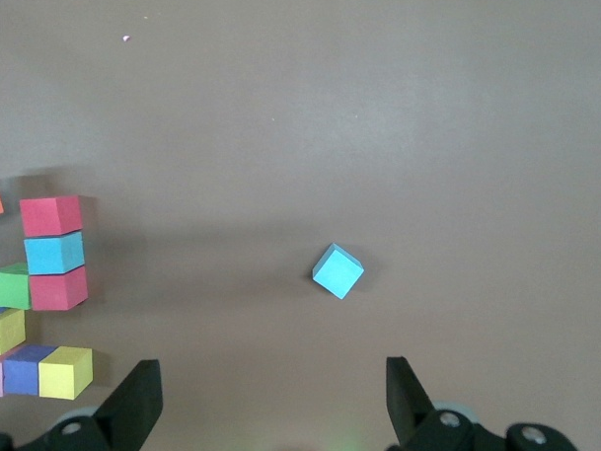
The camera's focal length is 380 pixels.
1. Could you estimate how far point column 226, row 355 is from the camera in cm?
69.6 centimeters.
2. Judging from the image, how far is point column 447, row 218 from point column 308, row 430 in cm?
46.7 centimeters.
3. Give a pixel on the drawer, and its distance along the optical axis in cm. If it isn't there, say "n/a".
n/a
